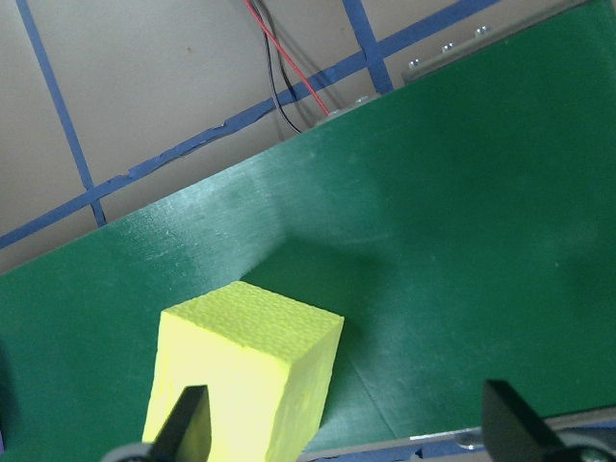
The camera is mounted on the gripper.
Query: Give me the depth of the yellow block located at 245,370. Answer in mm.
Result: 168
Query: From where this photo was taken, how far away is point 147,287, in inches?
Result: 9.9
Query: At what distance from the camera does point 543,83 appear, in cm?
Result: 17.0
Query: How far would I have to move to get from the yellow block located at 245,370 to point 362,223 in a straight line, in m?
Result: 0.081
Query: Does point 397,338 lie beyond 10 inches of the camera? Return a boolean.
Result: false
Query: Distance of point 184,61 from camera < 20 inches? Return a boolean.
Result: true
